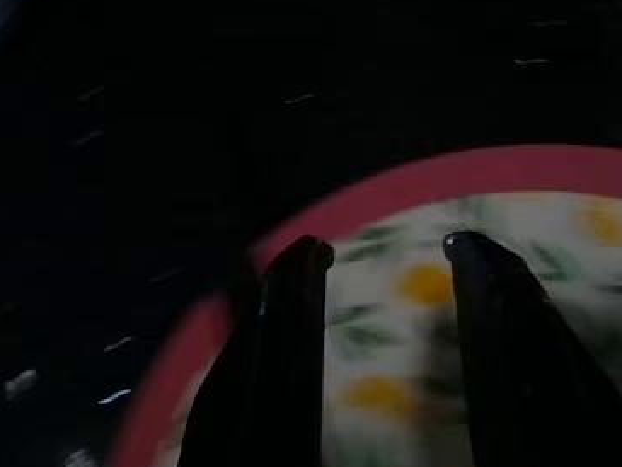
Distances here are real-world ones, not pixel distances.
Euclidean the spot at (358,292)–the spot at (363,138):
7 cm
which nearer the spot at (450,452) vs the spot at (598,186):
the spot at (450,452)
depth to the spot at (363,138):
24 cm
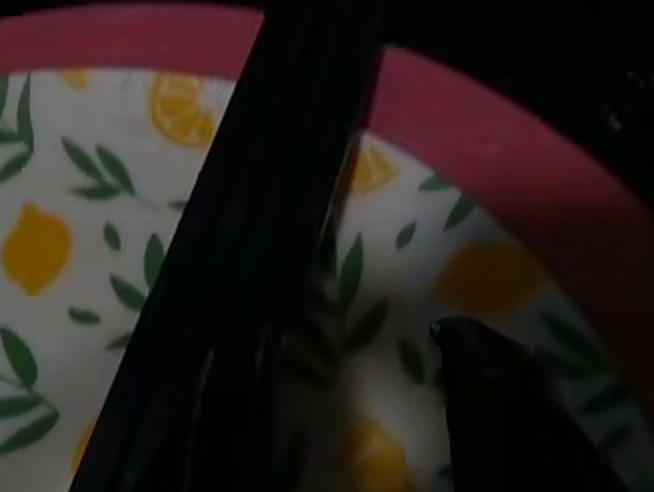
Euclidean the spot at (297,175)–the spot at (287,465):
5 cm
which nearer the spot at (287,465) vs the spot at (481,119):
the spot at (287,465)
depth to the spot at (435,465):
13 cm
